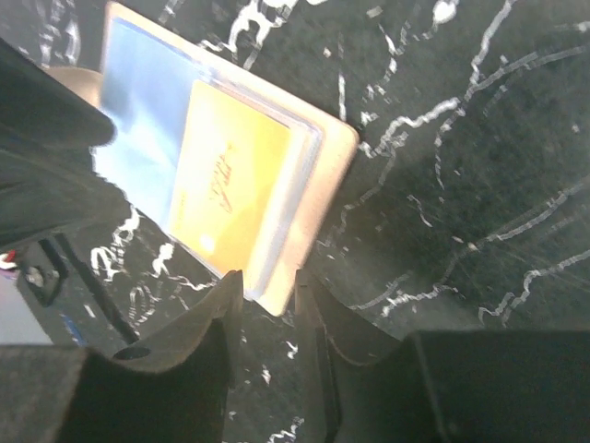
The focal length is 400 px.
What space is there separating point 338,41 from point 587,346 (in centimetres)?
13.9

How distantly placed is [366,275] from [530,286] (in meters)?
0.06

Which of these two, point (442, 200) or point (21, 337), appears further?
point (21, 337)

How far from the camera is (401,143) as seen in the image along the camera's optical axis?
0.492ft

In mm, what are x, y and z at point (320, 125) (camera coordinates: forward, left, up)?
(162, -10, 39)

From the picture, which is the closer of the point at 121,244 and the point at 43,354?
the point at 43,354

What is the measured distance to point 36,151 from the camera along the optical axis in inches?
5.31

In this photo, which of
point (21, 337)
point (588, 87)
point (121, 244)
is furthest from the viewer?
point (21, 337)

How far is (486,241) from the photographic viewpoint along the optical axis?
144 mm

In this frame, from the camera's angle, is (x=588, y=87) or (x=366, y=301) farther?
(x=366, y=301)

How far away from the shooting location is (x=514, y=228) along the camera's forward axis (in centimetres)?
13.8

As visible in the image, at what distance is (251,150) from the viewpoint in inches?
6.76

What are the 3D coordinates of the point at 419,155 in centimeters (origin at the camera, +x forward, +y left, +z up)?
(14.8, -4.5, 2.4)

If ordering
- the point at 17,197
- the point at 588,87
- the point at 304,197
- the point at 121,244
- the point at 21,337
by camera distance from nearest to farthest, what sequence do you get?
the point at 588,87 → the point at 17,197 → the point at 304,197 → the point at 121,244 → the point at 21,337

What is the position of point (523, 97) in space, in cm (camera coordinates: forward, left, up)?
(12.6, -7.0, 3.8)

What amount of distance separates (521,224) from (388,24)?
8.2 cm

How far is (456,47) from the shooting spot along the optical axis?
0.432 feet

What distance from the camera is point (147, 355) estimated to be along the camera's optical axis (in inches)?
2.74

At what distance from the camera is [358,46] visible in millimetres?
148

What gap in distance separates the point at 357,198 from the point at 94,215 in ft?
0.35

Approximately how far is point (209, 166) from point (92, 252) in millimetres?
168

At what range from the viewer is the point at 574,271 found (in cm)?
13.2

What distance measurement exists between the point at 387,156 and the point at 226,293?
0.268 feet
